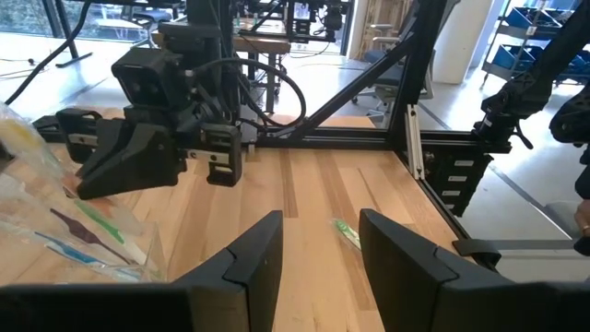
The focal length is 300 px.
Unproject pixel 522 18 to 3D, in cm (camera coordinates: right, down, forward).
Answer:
(263.7, -175.4, 345.2)

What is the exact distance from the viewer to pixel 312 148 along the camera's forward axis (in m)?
0.628

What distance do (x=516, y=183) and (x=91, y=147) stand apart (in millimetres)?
2498

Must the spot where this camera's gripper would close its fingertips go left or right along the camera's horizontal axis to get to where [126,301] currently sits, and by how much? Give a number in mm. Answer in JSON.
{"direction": "left", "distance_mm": 30}

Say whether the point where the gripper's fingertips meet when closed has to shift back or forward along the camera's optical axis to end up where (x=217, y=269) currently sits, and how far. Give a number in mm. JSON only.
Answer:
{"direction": "back", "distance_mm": 47}

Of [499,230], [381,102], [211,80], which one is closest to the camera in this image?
[211,80]

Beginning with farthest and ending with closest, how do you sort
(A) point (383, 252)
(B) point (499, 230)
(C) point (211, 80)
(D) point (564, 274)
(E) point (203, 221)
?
(B) point (499, 230), (D) point (564, 274), (E) point (203, 221), (C) point (211, 80), (A) point (383, 252)

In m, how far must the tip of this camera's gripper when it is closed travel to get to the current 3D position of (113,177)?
0.197

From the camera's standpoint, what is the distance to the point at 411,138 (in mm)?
583

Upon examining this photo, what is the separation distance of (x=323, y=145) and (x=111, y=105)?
2726mm

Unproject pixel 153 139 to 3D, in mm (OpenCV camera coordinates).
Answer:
(-121, -25, 251)

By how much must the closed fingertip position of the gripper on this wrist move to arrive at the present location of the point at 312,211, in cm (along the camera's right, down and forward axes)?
(1.5, 4.7, 35.0)

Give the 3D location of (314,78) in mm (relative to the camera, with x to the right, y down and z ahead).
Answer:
(206, -1033, 3426)

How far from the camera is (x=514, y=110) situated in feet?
2.008

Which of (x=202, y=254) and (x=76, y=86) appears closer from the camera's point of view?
(x=202, y=254)

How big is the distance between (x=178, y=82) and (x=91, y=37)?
15.815ft

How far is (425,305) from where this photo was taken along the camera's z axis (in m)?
0.063

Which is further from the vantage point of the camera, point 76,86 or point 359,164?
point 76,86

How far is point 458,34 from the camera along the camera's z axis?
3511mm

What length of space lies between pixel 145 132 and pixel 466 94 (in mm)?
4042

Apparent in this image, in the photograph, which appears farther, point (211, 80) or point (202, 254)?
point (202, 254)

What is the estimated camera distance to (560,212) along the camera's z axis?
0.610m

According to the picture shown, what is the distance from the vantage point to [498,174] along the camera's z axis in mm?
2161

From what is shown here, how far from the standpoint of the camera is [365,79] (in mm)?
569

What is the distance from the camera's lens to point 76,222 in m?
0.262

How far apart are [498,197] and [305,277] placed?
2.024 metres

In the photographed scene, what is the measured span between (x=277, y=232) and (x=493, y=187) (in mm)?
2352
